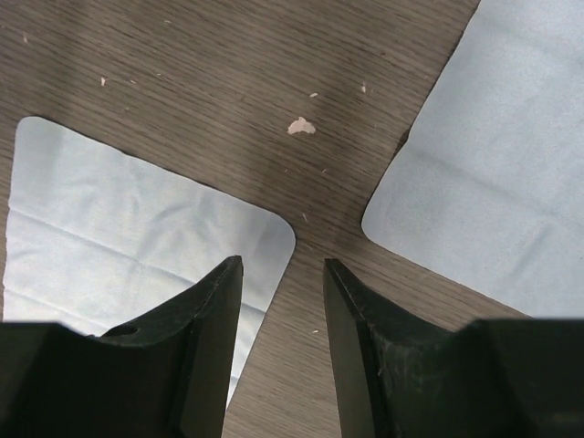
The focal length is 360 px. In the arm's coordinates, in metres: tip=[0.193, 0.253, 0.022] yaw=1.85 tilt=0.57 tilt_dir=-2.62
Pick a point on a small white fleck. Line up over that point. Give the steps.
Small white fleck: pixel (298, 125)
Spot straight below the gripper: (286, 254)
Offset right in the picture ≈ 0.006 m
Offset up in the picture ≈ 0.056 m
Picture right, in the arm's axes = (cos(yaw), sin(yaw)) = (cos(1.85), sin(1.85)) = (-0.276, 0.961)
Picture up, in the arm's axes = (-sin(yaw), cos(yaw)) = (-0.961, -0.276)
Move = offset right × picture right + offset up × picture up = 0.006 × (-0.276, 0.961) + 0.056 × (-0.961, -0.276) = (-0.055, -0.010) m
Goal = tip + move = (0.193, 0.253) + (-0.055, -0.010) = (0.138, 0.243) m
Distance to move = √((-0.055)² + (-0.010)²) = 0.056 m
Lined up before moving (within 0.02 m)? 0.056 ≥ 0.02, so no
